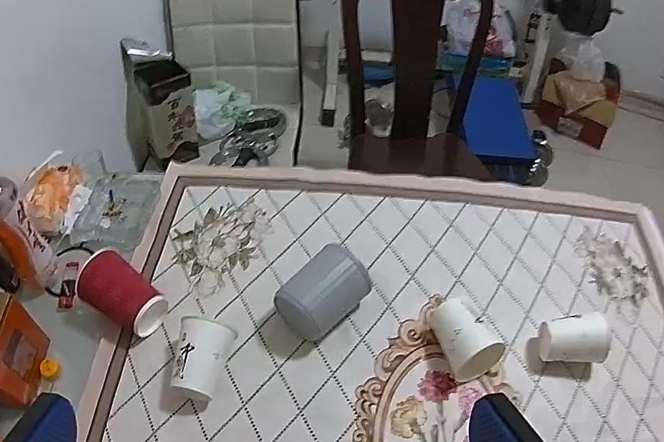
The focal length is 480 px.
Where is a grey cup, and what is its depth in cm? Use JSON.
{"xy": [321, 289], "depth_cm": 57.0}
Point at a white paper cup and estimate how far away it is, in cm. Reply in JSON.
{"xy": [200, 357], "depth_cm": 54.3}
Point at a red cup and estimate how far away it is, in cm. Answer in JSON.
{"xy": [116, 291], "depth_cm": 59.8}
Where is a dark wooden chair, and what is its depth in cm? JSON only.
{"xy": [411, 71], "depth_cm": 122.4}
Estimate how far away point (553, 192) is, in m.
0.751
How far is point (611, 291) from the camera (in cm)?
61.2
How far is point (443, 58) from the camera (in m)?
1.903
